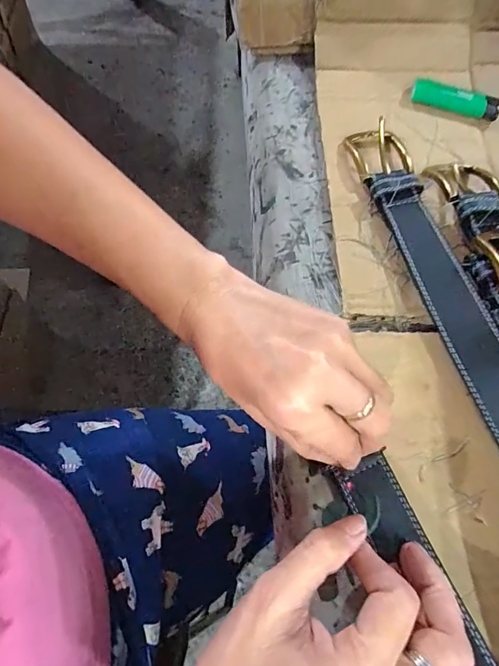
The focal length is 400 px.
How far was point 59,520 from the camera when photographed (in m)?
0.27

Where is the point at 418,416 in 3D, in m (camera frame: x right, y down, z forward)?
(0.112, 0.056, 0.268)

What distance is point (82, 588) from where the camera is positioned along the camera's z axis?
254 mm

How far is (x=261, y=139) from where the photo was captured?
37.5 centimetres

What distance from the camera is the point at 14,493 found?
25.5 centimetres

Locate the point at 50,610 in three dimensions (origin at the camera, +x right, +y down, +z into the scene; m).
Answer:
(-0.109, 0.152, 0.222)

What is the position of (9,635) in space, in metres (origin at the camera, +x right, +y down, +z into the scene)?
(-0.120, 0.151, 0.201)

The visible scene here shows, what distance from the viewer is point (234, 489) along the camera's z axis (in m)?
0.36

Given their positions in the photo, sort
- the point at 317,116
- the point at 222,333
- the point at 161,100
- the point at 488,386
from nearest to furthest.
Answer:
1. the point at 222,333
2. the point at 488,386
3. the point at 317,116
4. the point at 161,100

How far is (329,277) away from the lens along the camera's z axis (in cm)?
31.2

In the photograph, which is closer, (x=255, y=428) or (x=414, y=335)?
(x=414, y=335)

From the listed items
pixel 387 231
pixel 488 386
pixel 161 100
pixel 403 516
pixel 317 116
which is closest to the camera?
pixel 403 516

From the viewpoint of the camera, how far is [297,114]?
380 millimetres

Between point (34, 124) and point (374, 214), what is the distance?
0.24 meters

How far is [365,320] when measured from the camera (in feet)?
0.97

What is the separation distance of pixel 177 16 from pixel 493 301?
1.89 m

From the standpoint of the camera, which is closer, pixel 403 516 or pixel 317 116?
pixel 403 516

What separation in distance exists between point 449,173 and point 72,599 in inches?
16.66

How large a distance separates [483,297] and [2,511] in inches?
13.14

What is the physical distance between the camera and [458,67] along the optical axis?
39.6cm

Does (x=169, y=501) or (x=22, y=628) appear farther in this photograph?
(x=169, y=501)

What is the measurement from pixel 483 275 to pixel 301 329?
171 mm

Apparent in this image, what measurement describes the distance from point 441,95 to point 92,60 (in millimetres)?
1682
